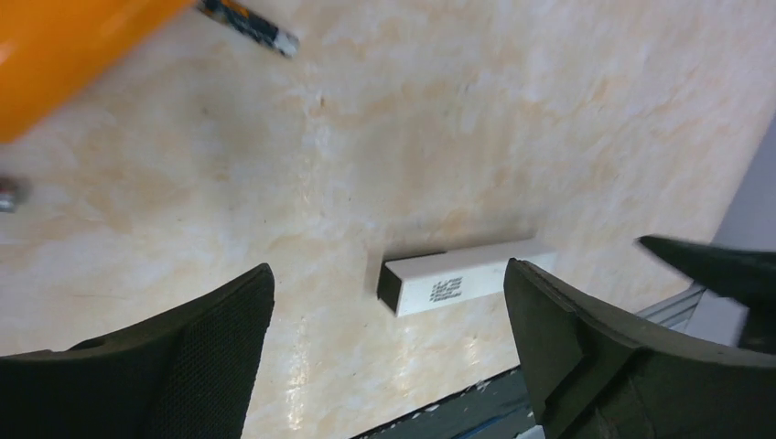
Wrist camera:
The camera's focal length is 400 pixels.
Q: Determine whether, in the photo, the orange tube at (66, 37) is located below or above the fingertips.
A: Above
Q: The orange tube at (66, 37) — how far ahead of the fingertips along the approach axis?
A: Approximately 0.03 m
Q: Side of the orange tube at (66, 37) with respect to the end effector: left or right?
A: Left
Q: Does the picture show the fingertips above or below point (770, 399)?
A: Above
